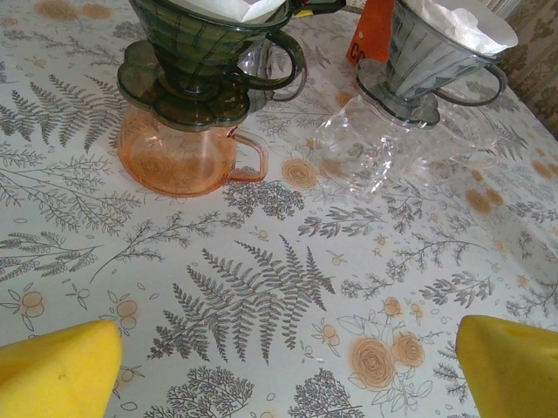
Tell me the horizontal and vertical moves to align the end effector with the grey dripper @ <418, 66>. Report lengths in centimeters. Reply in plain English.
To face the grey dripper @ <418, 66> head-on, the hand should translate 11.0cm right and 5.7cm up.

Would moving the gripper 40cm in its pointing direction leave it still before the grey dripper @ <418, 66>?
No

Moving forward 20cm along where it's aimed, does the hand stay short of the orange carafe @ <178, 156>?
Yes

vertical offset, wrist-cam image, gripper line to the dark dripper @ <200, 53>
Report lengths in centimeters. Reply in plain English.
The TCP, moving up or down in the tool frame to center on the dark dripper @ <200, 53>, needs to go 6.8cm up.

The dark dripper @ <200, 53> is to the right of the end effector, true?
No

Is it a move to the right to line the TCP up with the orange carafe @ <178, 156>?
No

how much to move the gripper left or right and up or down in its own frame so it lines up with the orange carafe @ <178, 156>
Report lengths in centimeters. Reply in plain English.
Aligning the claw with the orange carafe @ <178, 156> in the tool frame takes 10.0cm left and 2.2cm down.

